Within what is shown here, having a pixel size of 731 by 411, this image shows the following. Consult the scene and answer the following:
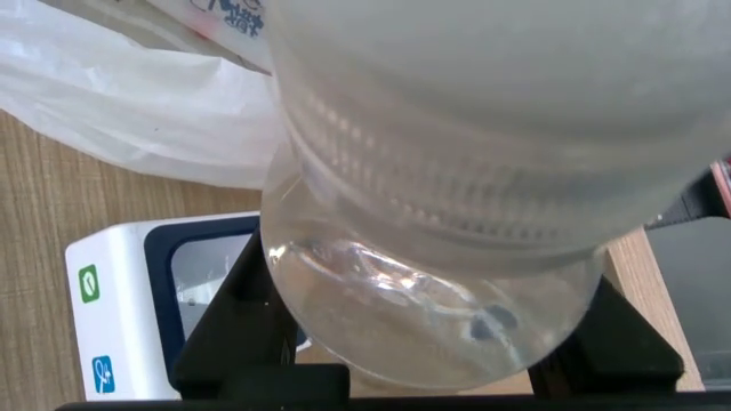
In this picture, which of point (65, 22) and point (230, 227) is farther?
point (230, 227)

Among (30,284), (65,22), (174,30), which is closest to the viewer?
(65,22)

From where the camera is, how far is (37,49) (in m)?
0.14

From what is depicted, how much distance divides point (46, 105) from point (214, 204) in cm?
13.8

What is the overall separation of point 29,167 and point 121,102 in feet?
0.32

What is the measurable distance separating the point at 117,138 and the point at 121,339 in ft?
0.33

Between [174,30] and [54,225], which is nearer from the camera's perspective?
[54,225]

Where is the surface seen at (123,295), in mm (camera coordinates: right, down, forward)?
(-117, 47, 182)

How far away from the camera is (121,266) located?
18.5 cm

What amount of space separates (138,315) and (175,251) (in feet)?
0.12

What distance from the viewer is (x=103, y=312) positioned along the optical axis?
0.19 meters

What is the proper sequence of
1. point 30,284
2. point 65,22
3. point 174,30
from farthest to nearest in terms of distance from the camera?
point 174,30
point 30,284
point 65,22

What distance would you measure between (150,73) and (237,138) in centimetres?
5.4

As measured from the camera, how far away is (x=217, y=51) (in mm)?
331

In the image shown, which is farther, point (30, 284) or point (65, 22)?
point (30, 284)

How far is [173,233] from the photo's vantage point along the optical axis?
0.660ft

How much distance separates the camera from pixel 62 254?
21.0 cm

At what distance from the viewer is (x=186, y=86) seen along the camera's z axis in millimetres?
171

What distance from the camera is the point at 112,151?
19.5cm

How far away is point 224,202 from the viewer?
300 millimetres

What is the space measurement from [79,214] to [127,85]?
10.8 centimetres

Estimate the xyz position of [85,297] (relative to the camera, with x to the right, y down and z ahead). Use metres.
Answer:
(-0.145, 0.052, 0.195)

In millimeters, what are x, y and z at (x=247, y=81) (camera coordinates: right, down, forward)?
(-54, -58, 178)
